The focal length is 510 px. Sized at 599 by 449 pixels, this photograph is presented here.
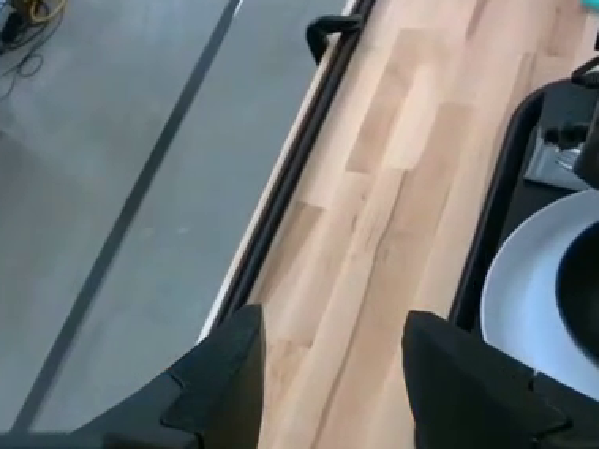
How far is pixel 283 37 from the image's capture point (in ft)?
7.705

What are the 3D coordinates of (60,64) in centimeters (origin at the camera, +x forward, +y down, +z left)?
(289.1, -91.2, 135.9)

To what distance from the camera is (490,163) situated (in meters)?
0.590

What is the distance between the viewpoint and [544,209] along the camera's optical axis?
502 millimetres

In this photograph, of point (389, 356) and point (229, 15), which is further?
point (229, 15)

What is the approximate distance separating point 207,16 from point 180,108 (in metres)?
0.598

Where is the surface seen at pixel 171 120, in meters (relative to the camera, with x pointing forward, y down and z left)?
(2.330, -0.470, 0.584)

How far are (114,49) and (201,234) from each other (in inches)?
56.47

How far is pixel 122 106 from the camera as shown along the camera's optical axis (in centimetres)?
251.3

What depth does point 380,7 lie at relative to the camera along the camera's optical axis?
0.773 m

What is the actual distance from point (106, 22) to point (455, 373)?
3284 mm

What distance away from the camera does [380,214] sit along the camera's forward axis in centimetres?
60.8

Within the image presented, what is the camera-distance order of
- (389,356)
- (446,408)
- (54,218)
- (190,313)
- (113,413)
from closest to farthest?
1. (113,413)
2. (446,408)
3. (389,356)
4. (190,313)
5. (54,218)

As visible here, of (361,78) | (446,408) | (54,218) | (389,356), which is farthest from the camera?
(54,218)

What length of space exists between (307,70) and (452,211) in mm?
1742

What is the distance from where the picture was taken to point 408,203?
0.602 meters

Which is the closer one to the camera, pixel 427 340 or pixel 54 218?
pixel 427 340

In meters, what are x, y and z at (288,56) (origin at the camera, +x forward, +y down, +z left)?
(2.270, -0.739, 0.050)

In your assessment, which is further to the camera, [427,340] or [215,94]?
[215,94]

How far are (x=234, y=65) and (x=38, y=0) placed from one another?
1.888 meters

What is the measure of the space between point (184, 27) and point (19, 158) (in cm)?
108.2

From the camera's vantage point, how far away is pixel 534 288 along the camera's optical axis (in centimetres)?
49.7

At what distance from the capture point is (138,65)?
8.625 feet
